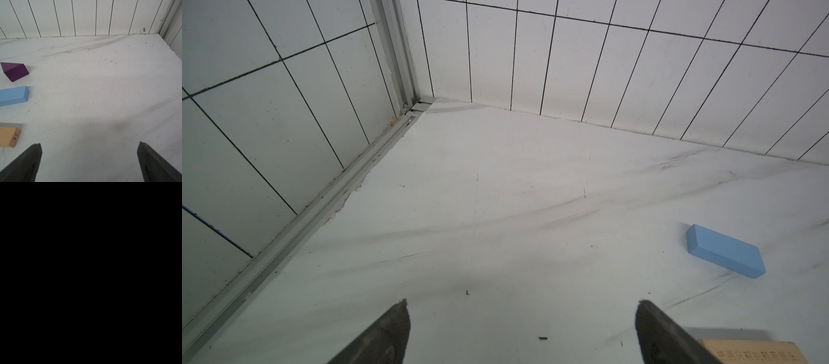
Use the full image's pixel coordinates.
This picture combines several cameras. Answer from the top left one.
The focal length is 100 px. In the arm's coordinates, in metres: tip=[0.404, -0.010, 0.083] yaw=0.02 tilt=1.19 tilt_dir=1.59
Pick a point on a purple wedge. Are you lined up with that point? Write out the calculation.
Purple wedge: at (14, 71)
Going straight down, the gripper lands at: (90, 162)
Gap right in the picture ~ -0.169 m
Gap up in the picture ~ 0.154 m
Picture right, in the arm's axes = (cos(yaw), sin(yaw)) = (cos(0.02), sin(0.02)) = (1.000, 0.020)
Picture up, in the arm's axes = (-sin(yaw), cos(yaw)) = (-0.020, 1.000)
Move = gap right * picture right + gap up * picture up = -0.169 * (1.000, 0.020) + 0.154 * (-0.020, 1.000) = (-0.172, 0.151) m
Goal = tip + move = (0.404, -0.010) + (-0.172, 0.151) = (0.232, 0.141) m
Length of the move = sqrt((-0.172)**2 + 0.151**2) = 0.229 m
Lined up (within 0.02 m)? 0.229 >= 0.02, so no
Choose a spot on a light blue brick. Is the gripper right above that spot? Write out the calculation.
Light blue brick: at (9, 96)
Going straight down, the gripper lands at: (90, 162)
Gap right in the picture ~ -0.155 m
Gap up in the picture ~ 0.097 m
Picture right, in the arm's axes = (cos(yaw), sin(yaw)) = (cos(0.02), sin(0.02)) = (1.000, 0.020)
Picture up, in the arm's axes = (-sin(yaw), cos(yaw)) = (-0.020, 1.000)
Move = gap right * picture right + gap up * picture up = -0.155 * (1.000, 0.020) + 0.097 * (-0.020, 1.000) = (-0.157, 0.094) m
Goal = tip + move = (0.404, -0.010) + (-0.157, 0.094) = (0.247, 0.084) m
Length of the move = sqrt((-0.157)**2 + 0.094**2) = 0.183 m
Lined up (within 0.02 m)? 0.183 >= 0.02, so no
